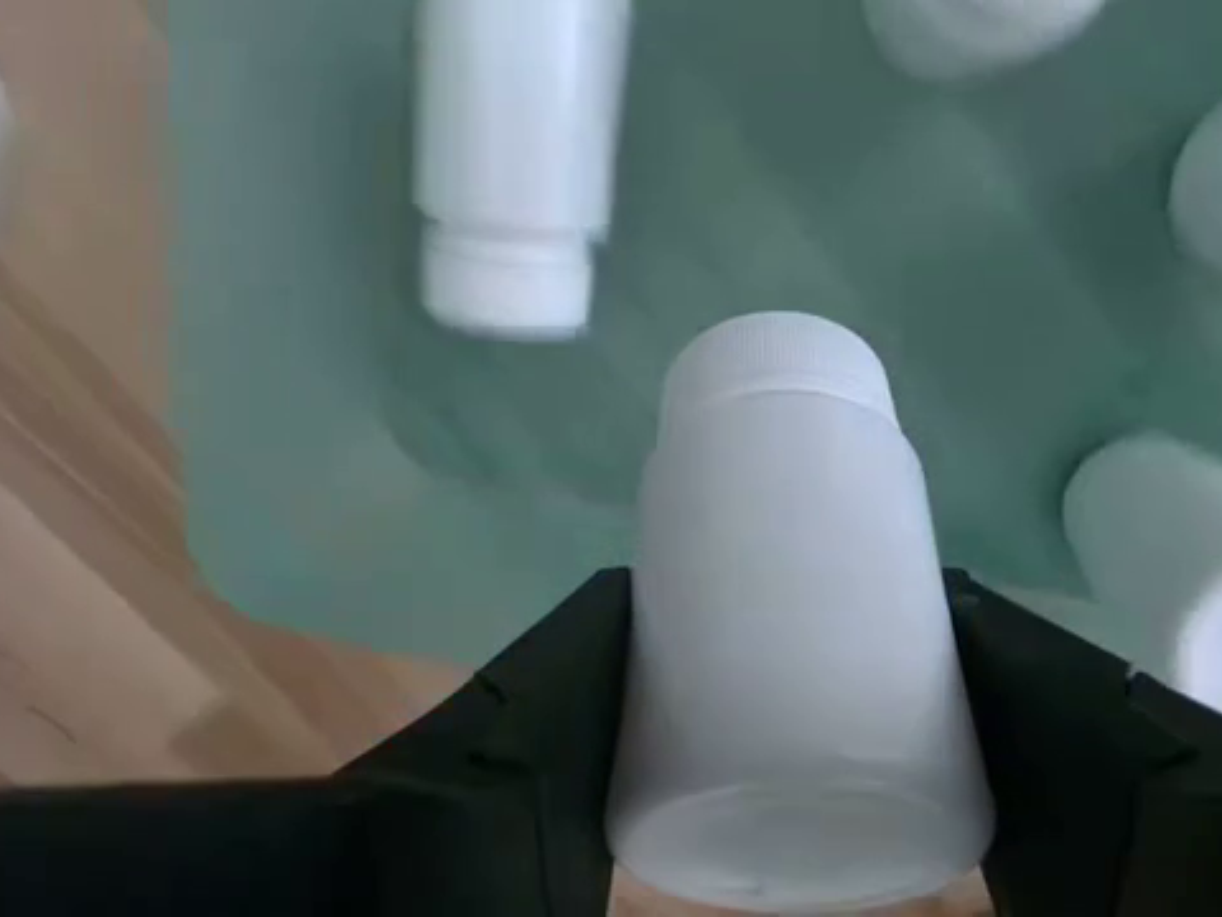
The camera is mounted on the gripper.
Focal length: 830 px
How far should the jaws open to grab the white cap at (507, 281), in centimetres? Probably around 1.9 cm.
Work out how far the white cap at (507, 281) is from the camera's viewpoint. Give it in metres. The depth is 0.158 m.
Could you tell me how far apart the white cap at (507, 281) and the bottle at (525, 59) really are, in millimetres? roughly 39 mm
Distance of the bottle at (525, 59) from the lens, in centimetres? Estimated at 14.4 cm.
